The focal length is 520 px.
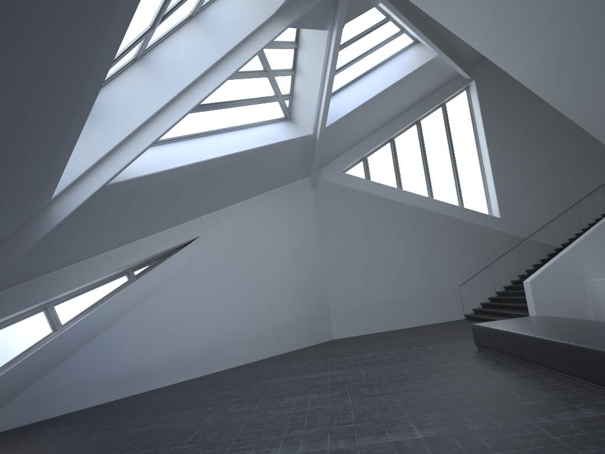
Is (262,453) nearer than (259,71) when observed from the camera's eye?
Yes

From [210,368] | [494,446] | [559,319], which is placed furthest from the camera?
[210,368]

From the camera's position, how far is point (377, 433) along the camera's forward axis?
19.4ft

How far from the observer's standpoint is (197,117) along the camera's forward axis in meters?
13.8

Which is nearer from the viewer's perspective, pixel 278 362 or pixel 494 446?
pixel 494 446

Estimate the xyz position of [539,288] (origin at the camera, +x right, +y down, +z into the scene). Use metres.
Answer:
(6.04, 1.56, 13.37)

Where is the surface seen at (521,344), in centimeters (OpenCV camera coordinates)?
(358, 192, 854)

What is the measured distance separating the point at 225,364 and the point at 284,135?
7172 millimetres

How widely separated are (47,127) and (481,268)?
60.1 feet

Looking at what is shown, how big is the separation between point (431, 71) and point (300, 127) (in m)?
6.02

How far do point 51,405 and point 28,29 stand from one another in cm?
906

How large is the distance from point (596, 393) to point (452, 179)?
15887mm

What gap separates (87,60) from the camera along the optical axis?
4.16 metres

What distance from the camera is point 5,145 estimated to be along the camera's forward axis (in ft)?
14.5

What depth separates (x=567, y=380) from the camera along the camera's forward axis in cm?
710

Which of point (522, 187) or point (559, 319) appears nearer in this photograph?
point (559, 319)

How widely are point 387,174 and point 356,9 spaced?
7.47m

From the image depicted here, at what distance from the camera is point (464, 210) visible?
67.9 ft

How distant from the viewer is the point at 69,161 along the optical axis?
9.78 metres

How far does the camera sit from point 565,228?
21.7 meters

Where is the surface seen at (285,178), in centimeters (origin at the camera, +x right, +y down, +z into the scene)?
(-59, -163, 1777)

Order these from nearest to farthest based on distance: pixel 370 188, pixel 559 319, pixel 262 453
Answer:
pixel 262 453
pixel 559 319
pixel 370 188

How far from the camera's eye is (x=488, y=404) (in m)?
6.52
